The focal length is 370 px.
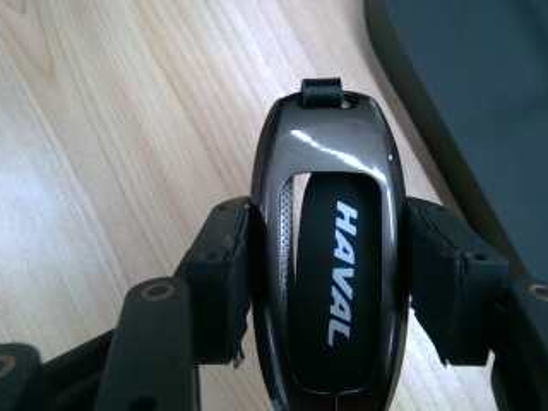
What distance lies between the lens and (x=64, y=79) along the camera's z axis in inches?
8.12

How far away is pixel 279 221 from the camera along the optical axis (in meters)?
0.082

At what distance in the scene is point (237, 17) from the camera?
0.208 meters

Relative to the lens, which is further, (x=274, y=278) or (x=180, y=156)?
(x=180, y=156)

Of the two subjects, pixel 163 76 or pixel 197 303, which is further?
pixel 163 76

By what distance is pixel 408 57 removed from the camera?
0.599ft

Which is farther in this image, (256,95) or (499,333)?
(256,95)

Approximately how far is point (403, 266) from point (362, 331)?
0.057 feet

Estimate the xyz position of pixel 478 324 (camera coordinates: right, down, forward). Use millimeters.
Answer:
(38, 22, 67)

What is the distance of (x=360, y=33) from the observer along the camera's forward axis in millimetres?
208

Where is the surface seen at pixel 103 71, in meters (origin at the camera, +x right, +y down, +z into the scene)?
(-0.092, -0.073, 0.206)

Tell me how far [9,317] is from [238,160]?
142 mm

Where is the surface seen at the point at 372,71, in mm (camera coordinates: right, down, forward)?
(56, -76, 206)

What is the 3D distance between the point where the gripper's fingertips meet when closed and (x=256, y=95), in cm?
11.8

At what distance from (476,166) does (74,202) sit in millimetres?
220

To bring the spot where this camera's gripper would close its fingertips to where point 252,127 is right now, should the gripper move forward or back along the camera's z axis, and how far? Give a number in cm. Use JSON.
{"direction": "forward", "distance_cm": 9.2}

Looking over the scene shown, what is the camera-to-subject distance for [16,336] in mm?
197

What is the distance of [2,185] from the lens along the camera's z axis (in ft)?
0.663

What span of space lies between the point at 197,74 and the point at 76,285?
0.129 meters

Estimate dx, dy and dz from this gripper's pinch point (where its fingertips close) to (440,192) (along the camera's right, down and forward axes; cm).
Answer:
(7.7, -1.4, 9.0)

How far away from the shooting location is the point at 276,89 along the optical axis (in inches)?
8.09

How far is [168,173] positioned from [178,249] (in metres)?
0.040

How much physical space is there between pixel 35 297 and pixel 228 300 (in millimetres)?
175

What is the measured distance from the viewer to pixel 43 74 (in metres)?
0.207

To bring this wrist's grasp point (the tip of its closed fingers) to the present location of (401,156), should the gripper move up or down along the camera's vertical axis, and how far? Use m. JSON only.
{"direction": "up", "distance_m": 0.033}
